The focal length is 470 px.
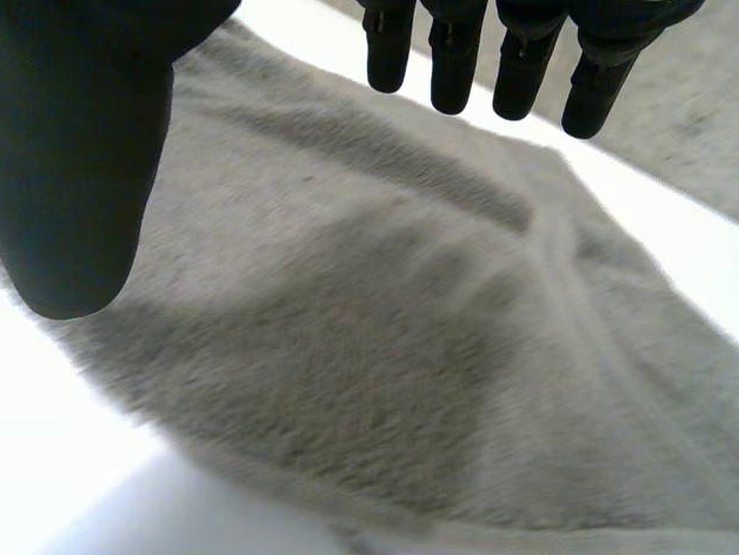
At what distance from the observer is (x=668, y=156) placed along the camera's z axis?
1.870 feet

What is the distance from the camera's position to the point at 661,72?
54.8 cm

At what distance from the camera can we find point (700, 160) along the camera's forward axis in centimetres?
55.1

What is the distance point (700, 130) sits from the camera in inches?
21.33

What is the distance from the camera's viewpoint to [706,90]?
20.75 inches

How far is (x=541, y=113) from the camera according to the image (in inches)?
25.42
